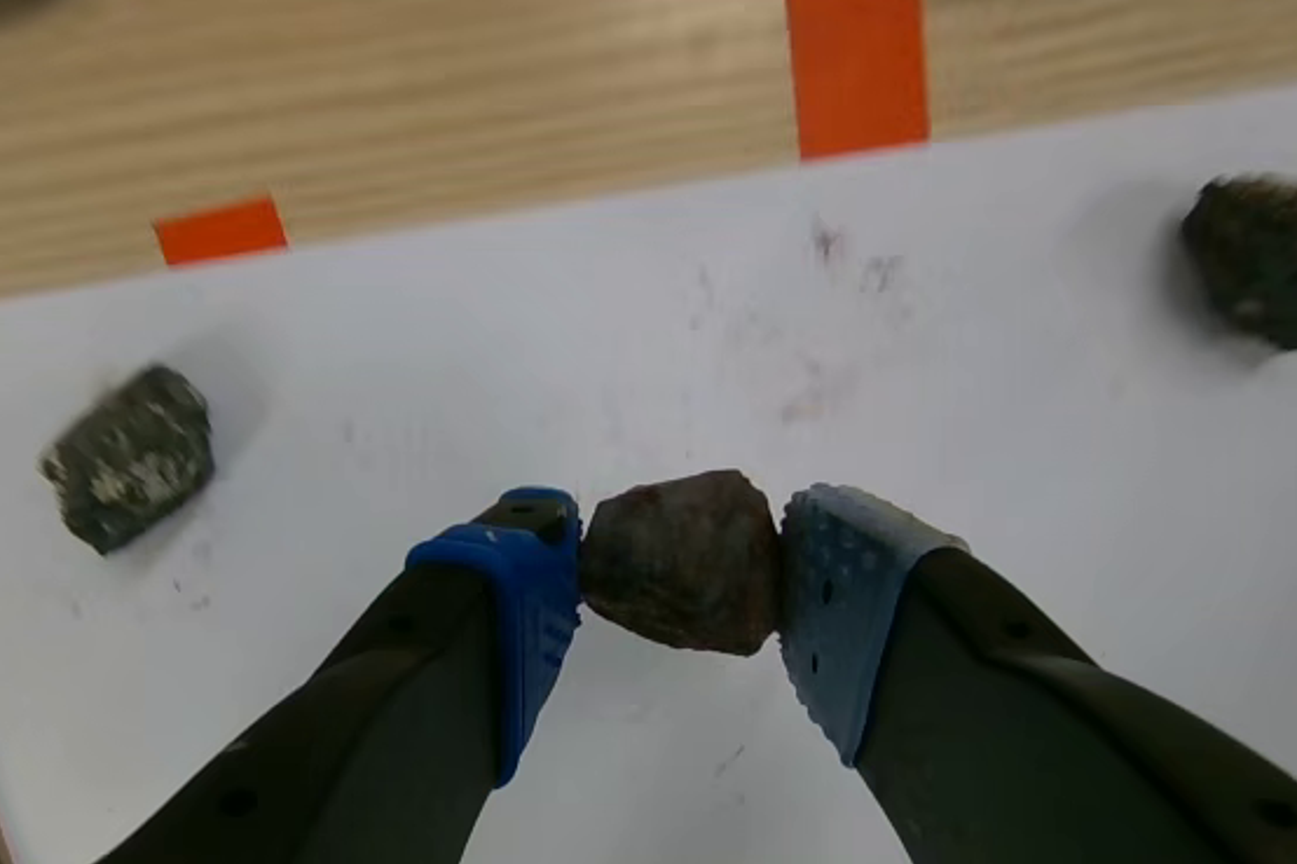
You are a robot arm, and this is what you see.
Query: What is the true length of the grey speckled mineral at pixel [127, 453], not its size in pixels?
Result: It's 2.8 centimeters long.
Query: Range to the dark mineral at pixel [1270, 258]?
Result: About 12.9 centimeters from the camera.
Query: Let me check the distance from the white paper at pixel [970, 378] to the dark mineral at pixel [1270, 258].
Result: My estimate is 4.3 centimeters.
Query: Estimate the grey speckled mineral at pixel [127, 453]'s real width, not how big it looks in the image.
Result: The grey speckled mineral at pixel [127, 453]: about 2.0 centimeters.
